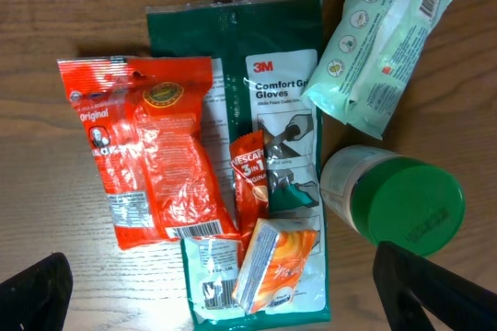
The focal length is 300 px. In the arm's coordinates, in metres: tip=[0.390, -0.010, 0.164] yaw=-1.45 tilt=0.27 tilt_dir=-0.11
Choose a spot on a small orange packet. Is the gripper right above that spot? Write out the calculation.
Small orange packet: at (284, 238)
Where the gripper would land: (205, 182)
Gap right in the image ≈ 0.060 m
Gap up in the image ≈ -0.043 m
Image right, in the arm's axes = (cos(yaw), sin(yaw)) = (cos(-1.45), sin(-1.45)) = (0.121, -0.993)
Image up, in the arm's axes = (-sin(yaw), cos(yaw)) = (0.993, 0.121)
Move = gap right × image right + gap up × image up = 0.060 × (0.121, -0.993) + (-0.043) × (0.993, 0.121) = (-0.035, -0.065) m
Target = tip + move = (0.390, -0.010) + (-0.035, -0.065) = (0.355, -0.075) m
Distance to move = √((-0.035)² + (-0.065)²) = 0.074 m
Lined up (within 0.02 m)? 0.074 ≥ 0.02, so no
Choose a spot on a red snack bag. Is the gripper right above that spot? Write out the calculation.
Red snack bag: at (135, 96)
Where the gripper would land: (205, 182)
Gap right in the image ≈ -0.050 m
Gap up in the image ≈ 0.062 m
Image right, in the arm's axes = (cos(yaw), sin(yaw)) = (cos(-1.45), sin(-1.45)) = (0.121, -0.993)
Image up, in the arm's axes = (-sin(yaw), cos(yaw)) = (0.993, 0.121)
Move = gap right × image right + gap up × image up = -0.050 × (0.121, -0.993) + 0.062 × (0.993, 0.121) = (0.056, 0.057) m
Target = tip + move = (0.390, -0.010) + (0.056, 0.057) = (0.446, 0.047) m
Distance to move = √(0.056² + 0.057²) = 0.080 m
Lined up (within 0.02 m)? 0.080 ≥ 0.02, so no
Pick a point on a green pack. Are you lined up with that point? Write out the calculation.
Green pack: at (360, 78)
Where the gripper would land: (205, 182)
Gap right in the image ≈ 0.121 m
Gap up in the image ≈ 0.078 m
Image right, in the arm's axes = (cos(yaw), sin(yaw)) = (cos(-1.45), sin(-1.45)) = (0.121, -0.993)
Image up, in the arm's axes = (-sin(yaw), cos(yaw)) = (0.993, 0.121)
Move = gap right × image right + gap up × image up = 0.121 × (0.121, -0.993) + 0.078 × (0.993, 0.121) = (0.092, -0.111) m
Target = tip + move = (0.390, -0.010) + (0.092, -0.111) = (0.482, -0.121) m
Distance to move = √(0.092² + (-0.111)²) = 0.144 m
Lined up (within 0.02 m)? 0.144 ≥ 0.02, so no
